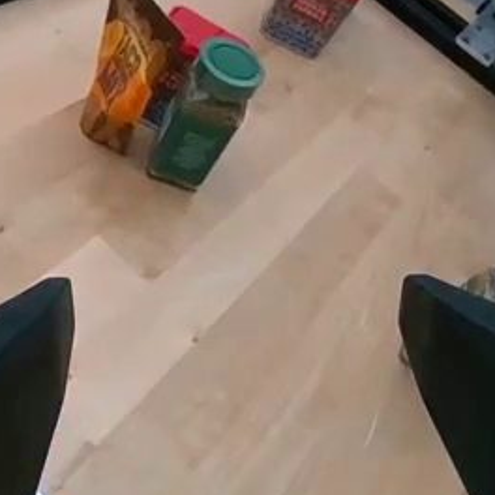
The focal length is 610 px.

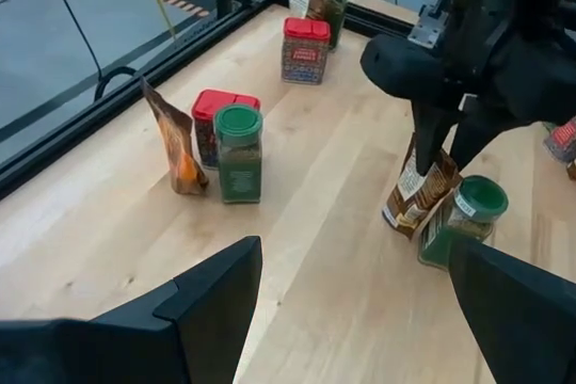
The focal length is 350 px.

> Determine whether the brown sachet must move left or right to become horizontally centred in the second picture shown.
left
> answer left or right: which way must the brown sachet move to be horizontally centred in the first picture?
right
